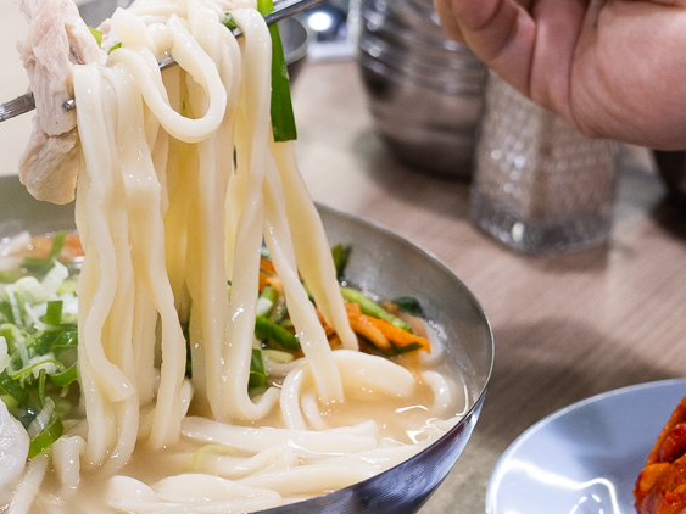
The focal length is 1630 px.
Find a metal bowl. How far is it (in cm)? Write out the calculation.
Pixel: (286, 26)
Endpoints: (79, 4), (311, 43)
Apparent size = sqrt((311 - 79)**2 + (43 - 4)**2) = 235 px
Actual size ~ 9.6 cm
Depth = focal length * actual size / apparent size = 1630 * 9.6 / 235 = 66.6 cm
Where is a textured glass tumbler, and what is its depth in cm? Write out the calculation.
Pixel: (539, 178)
Endpoints: (485, 93), (587, 246)
Apparent size = sqrt((587 - 485)**2 + (246 - 93)**2) = 184 px
Actual size ~ 6.8 cm
Depth = focal length * actual size / apparent size = 1630 * 6.8 / 184 = 60.2 cm
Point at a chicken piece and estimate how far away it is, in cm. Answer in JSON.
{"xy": [51, 84], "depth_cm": 44.0}
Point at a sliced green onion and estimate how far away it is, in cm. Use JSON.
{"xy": [277, 71], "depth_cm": 48.3}
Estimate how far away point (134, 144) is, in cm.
45.5
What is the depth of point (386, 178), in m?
0.66
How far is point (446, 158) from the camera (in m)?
0.65
